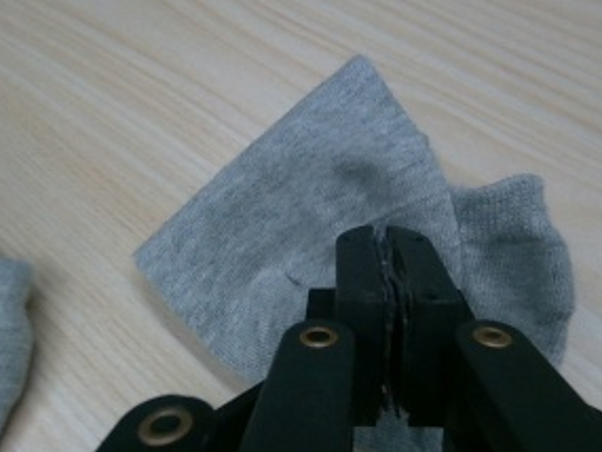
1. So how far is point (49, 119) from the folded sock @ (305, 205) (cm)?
approx 10.2 cm
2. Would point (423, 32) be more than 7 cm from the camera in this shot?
yes
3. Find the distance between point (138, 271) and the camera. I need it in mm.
Depth: 126 mm.
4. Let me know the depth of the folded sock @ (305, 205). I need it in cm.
I'd estimate 10.2 cm.
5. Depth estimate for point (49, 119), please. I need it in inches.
It's roughly 6.1 in from the lens.
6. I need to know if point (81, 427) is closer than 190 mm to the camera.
yes
